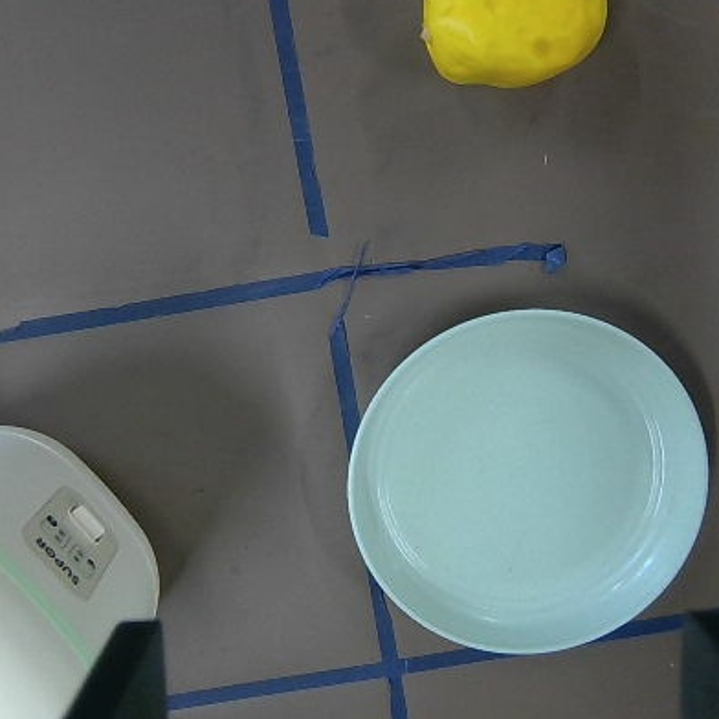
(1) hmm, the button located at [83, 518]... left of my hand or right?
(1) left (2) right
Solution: 1
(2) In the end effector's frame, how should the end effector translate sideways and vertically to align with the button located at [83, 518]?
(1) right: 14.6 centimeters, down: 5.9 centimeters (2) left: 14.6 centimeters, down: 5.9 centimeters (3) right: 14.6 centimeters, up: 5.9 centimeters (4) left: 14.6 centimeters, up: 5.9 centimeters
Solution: 2
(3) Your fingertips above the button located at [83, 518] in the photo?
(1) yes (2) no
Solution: 2
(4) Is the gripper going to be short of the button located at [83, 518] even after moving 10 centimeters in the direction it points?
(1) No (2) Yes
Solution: 2
